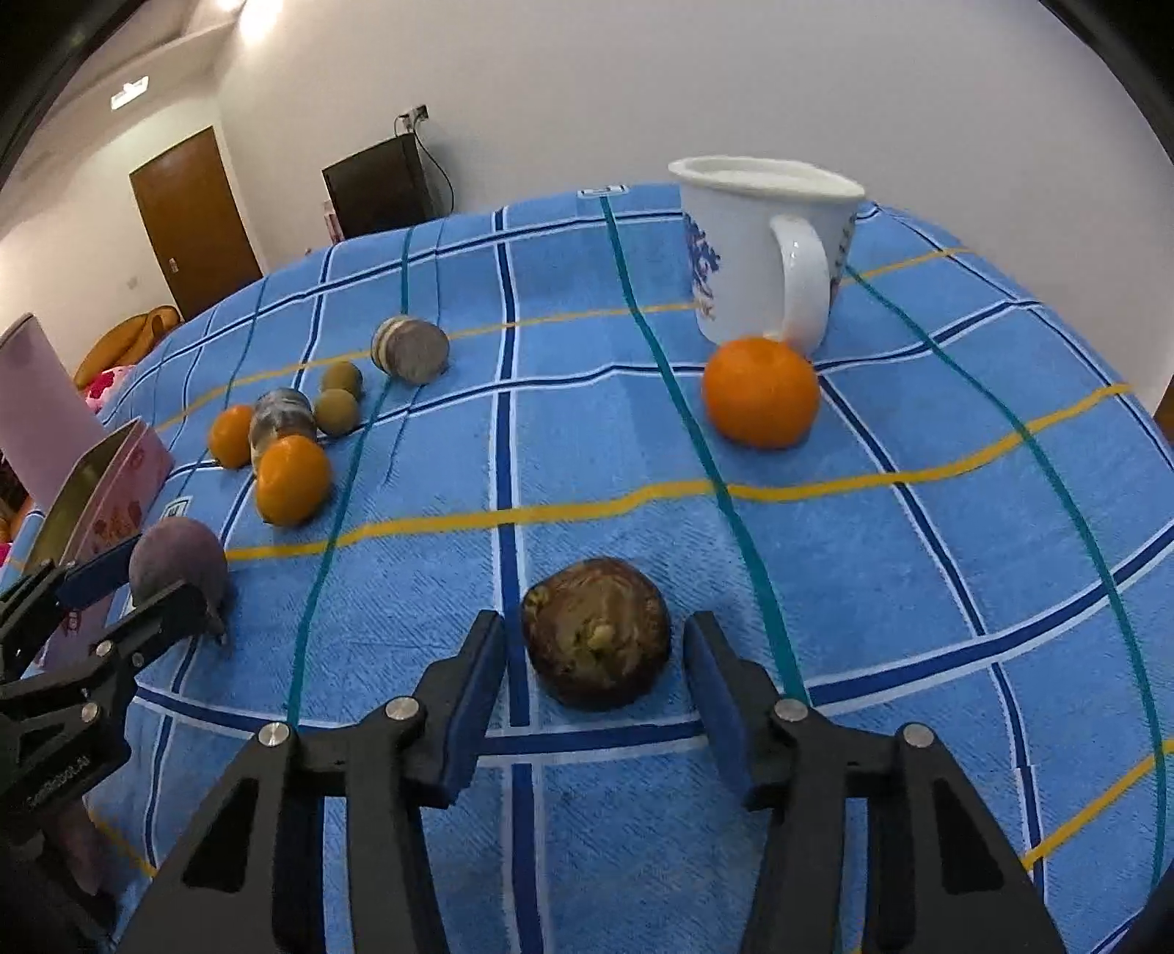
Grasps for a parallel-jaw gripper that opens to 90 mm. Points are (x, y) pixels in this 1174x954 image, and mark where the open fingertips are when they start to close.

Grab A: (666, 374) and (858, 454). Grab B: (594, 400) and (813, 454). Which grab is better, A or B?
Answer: A

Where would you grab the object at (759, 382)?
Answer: [[662, 379], [859, 445]]

